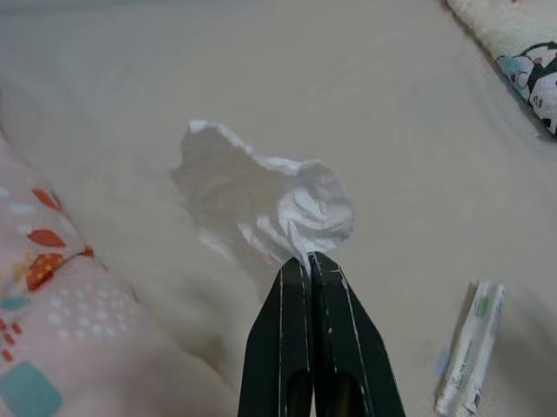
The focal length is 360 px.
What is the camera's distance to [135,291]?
37.2cm

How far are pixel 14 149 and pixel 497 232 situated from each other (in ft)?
1.86

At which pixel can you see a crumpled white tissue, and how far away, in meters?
[265, 204], 0.116 meters

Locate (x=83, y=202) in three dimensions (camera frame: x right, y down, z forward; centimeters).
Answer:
(-24.7, -0.4, 43.8)

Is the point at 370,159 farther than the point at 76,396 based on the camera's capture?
Yes

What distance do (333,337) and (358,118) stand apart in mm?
492

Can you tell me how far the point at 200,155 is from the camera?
0.401 ft

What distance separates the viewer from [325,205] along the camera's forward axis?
0.12 meters

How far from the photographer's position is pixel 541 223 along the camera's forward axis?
1.373 ft

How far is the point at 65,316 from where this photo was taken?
25.9 cm

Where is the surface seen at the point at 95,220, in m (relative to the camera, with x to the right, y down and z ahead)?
(-0.224, 0.017, 0.423)

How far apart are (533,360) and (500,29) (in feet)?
1.68

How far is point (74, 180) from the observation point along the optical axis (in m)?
0.46

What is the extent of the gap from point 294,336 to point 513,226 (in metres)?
0.44

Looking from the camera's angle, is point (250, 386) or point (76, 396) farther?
point (76, 396)

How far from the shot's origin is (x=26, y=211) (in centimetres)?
32.3

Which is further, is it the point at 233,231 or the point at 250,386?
the point at 233,231

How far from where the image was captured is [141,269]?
38.7 cm
